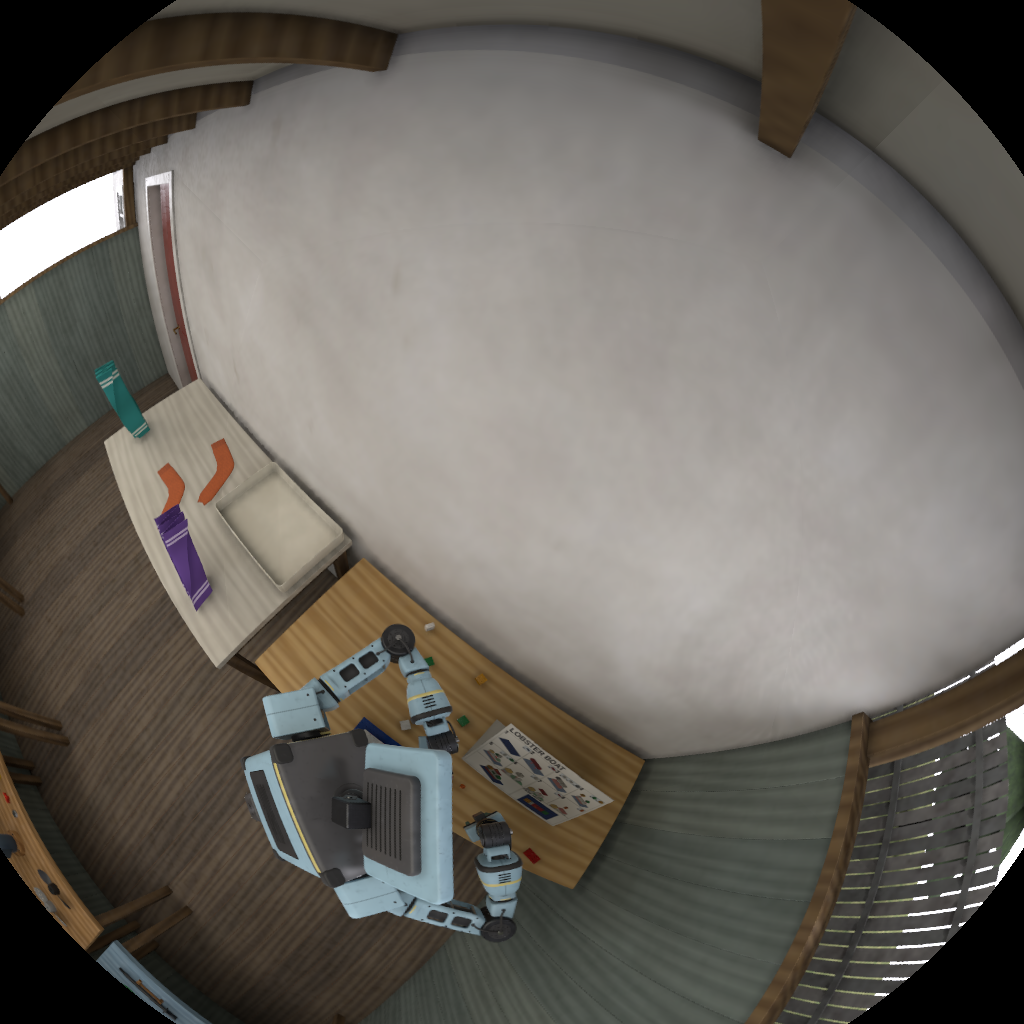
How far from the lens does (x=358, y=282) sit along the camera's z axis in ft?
1.94

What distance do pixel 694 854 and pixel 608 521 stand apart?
1008 millimetres

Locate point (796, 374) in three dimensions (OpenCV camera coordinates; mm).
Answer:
(333, -161, 321)

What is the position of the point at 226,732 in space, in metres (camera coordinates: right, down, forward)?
(-1.493, 1.153, 1.273)

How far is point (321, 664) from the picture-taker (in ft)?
3.56

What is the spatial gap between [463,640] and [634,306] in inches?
51.30

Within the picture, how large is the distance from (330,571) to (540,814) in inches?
67.74

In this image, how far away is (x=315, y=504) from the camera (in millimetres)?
1304

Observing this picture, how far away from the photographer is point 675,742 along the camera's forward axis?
101.5 centimetres

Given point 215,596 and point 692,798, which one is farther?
point 215,596

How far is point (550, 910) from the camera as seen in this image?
801 millimetres

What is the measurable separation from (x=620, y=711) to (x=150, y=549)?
190.2 cm

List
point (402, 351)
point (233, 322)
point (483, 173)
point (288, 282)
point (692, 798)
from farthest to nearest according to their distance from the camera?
point (233, 322), point (692, 798), point (288, 282), point (402, 351), point (483, 173)

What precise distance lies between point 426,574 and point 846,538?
3.702 feet

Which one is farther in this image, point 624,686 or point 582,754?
point 582,754

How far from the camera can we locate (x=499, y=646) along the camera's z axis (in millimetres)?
1228

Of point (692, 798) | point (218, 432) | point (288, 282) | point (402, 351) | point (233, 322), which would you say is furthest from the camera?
point (218, 432)

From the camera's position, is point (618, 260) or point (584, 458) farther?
point (584, 458)

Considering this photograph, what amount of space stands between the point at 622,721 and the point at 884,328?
50.78 inches

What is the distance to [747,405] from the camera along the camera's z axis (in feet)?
1.25

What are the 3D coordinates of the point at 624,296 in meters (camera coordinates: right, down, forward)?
(0.139, -0.266, 0.389)

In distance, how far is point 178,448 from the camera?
1267 mm

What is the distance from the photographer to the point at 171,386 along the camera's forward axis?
235.6 centimetres
